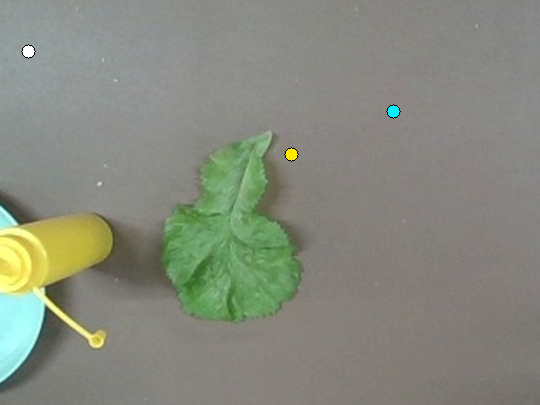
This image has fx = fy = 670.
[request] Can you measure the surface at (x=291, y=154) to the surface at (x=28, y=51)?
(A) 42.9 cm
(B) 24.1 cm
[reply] (B)
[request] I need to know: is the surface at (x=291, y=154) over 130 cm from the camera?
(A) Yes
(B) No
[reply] (B)
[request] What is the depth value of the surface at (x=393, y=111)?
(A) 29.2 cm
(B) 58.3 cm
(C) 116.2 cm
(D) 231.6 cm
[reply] (B)
